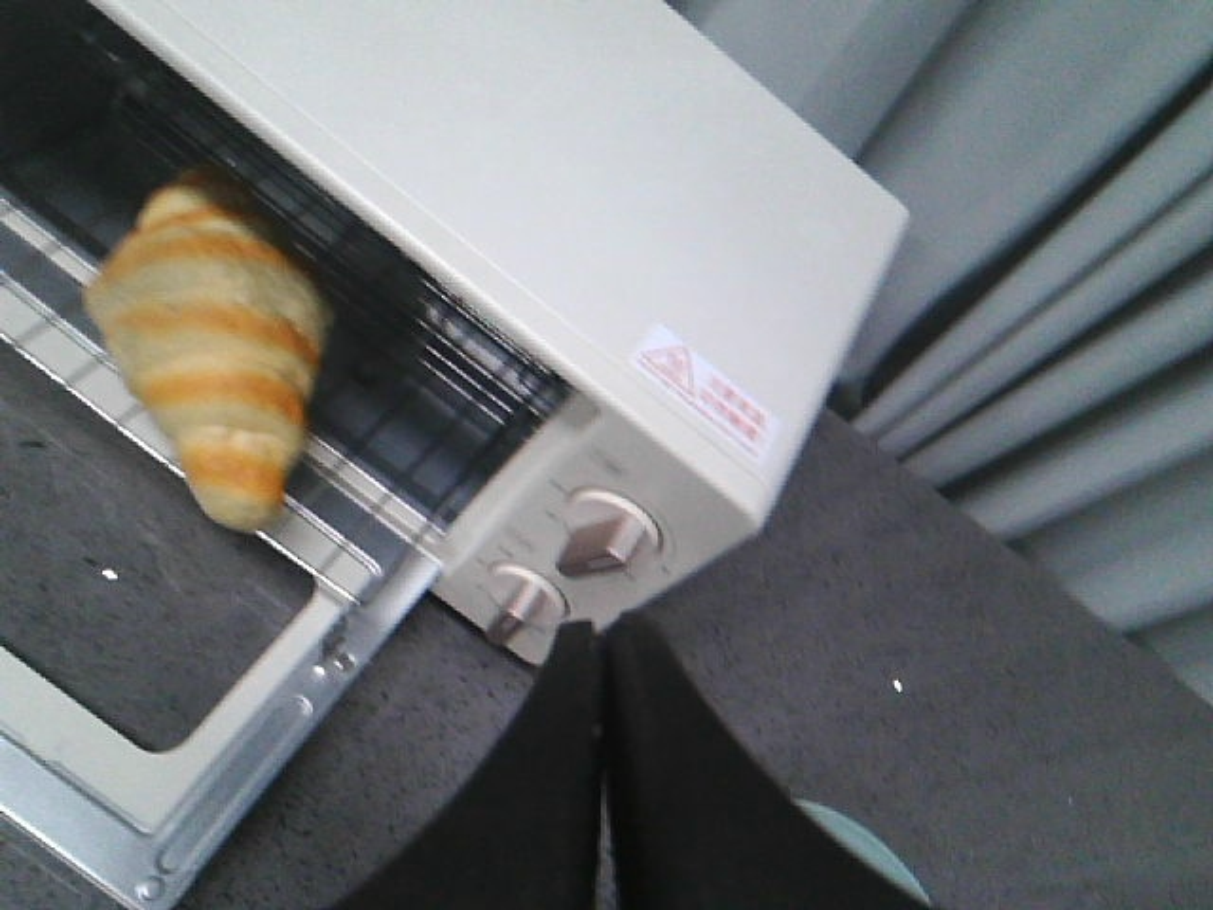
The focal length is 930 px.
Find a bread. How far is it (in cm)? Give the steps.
Pixel: (213, 321)
Edges: (145, 207), (296, 459)
Size in the image = sqrt((296 - 145)^2 + (459 - 207)^2) = 294 px
True size: about 11.0 cm
Distance = focal length * true size / size in the image = 930 * 11.0 / 294 = 34.8 cm
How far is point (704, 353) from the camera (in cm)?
31.1
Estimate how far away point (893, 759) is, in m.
0.532
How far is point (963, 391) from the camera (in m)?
0.612
